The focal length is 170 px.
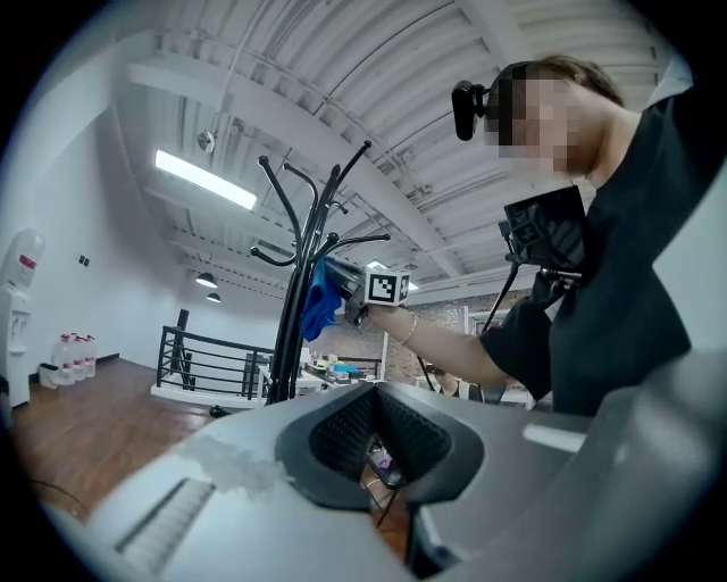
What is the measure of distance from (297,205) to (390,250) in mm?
1747

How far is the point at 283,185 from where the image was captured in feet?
6.052

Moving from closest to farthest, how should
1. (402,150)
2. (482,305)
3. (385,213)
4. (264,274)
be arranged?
(402,150) < (385,213) < (482,305) < (264,274)

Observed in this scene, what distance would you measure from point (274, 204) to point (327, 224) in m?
0.866

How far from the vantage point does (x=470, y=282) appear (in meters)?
3.130

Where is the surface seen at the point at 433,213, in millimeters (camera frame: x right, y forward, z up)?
(866, 2106, 1125)

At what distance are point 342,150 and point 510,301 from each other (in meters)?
3.415

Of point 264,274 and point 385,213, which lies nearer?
point 385,213

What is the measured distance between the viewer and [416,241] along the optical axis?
87.25 inches

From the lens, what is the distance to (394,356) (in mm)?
4098

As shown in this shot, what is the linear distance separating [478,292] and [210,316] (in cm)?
802.6

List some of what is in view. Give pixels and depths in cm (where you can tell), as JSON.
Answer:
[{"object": "pole", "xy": [293, 335], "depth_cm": 33.3}, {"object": "cloth", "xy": [322, 300]}]

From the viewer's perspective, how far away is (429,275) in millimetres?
3870

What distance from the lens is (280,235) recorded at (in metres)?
2.670

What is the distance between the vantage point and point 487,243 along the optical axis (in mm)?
2488

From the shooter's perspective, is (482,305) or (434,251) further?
(482,305)

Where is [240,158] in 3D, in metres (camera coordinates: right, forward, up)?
(-1.493, 1.393, 1.602)

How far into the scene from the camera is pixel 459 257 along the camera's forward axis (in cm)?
301.8
